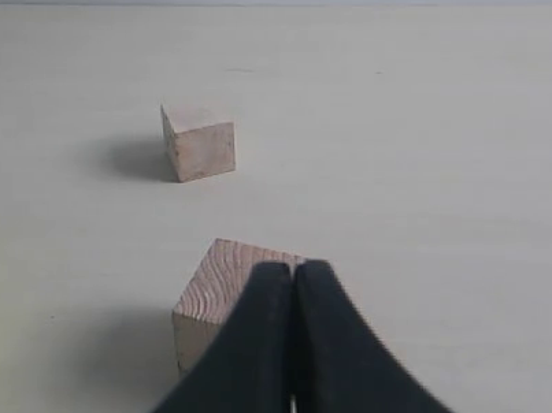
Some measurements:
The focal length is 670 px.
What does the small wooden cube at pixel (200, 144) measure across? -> Around 4.5 centimetres
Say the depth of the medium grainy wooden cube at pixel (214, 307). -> Around 28.4 centimetres
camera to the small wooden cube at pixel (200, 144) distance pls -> Around 42.5 centimetres
